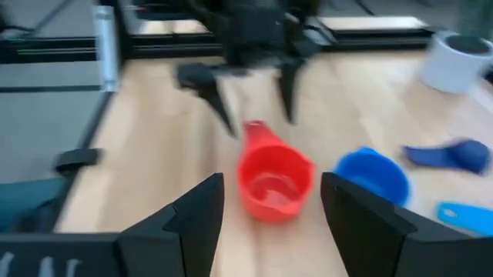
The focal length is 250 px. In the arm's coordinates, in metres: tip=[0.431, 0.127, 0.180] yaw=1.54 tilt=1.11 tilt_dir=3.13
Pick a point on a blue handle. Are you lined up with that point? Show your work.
Blue handle: pixel (471, 218)
Where the gripper would land if lowered vertically: below the image
Gap right in the image ~ 0.224 m
Gap up in the image ~ 0.058 m
Image right, in the arm's axes = (cos(yaw), sin(yaw)) = (cos(1.54), sin(1.54)) = (0.031, 1.000)
Image up, in the arm's axes = (-sin(yaw), cos(yaw)) = (-1.000, 0.031)
Move = gap right * image right + gap up * image up = 0.224 * (0.031, 1.000) + 0.058 * (-1.000, 0.031) = (-0.051, 0.226) m
New position = tip + move = (0.431, 0.127) + (-0.051, 0.226) = (0.380, 0.353) m
Distance to move = sqrt((-0.051)**2 + 0.226**2) = 0.232 m
Lined up (within 0.02 m)? 0.232 >= 0.02, so no
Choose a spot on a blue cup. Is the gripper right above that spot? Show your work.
Blue cup: pixel (365, 168)
Where the gripper would land if lowered vertically: below the image
Gap right in the image ~ 0.126 m
Gap up in the image ~ 0.120 m
Image right, in the arm's axes = (cos(yaw), sin(yaw)) = (cos(1.54), sin(1.54)) = (0.031, 1.000)
Image up, in the arm's axes = (-sin(yaw), cos(yaw)) = (-1.000, 0.031)
Move = gap right * image right + gap up * image up = 0.126 * (0.031, 1.000) + 0.120 * (-1.000, 0.031) = (-0.116, 0.130) m
New position = tip + move = (0.431, 0.127) + (-0.116, 0.130) = (0.315, 0.257) m
Distance to move = sqrt((-0.116)**2 + 0.130**2) = 0.174 m
Lined up (within 0.02 m)? 0.174 >= 0.02, so no
